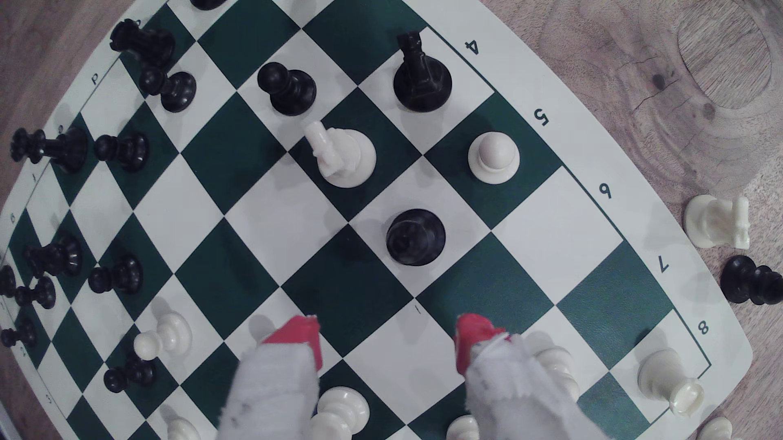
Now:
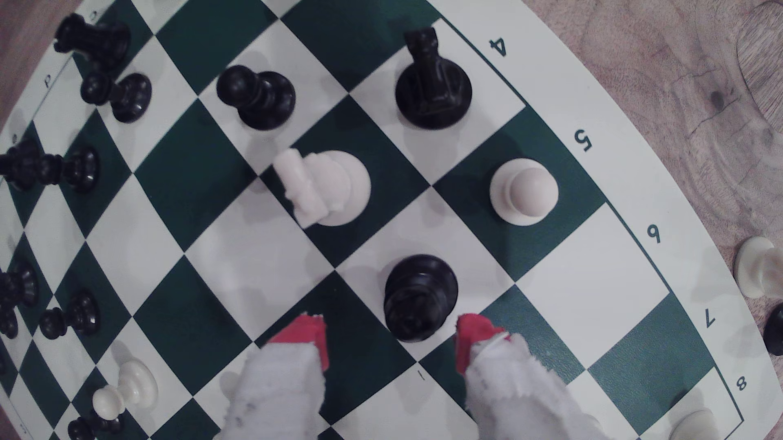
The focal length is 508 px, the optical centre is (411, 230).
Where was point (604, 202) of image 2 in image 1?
[561, 165]
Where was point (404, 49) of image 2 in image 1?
[399, 51]
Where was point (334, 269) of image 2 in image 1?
[347, 222]
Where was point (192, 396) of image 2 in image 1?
[223, 340]
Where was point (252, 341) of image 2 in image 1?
[279, 286]
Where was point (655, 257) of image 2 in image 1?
[608, 210]
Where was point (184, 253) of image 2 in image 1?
[223, 216]
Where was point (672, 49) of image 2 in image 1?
[618, 43]
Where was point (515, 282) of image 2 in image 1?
[491, 230]
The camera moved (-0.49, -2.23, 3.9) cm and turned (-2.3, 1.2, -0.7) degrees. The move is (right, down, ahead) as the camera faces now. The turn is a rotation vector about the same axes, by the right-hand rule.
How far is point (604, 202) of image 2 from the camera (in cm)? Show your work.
Same point in image 1: (561, 165)
Lens distortion: too large to triangulate
Estimated depth: about 13.9 cm
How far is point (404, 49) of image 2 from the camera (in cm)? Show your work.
Same point in image 1: (399, 51)
Lens distortion: too large to triangulate
Estimated depth: about 14.1 cm
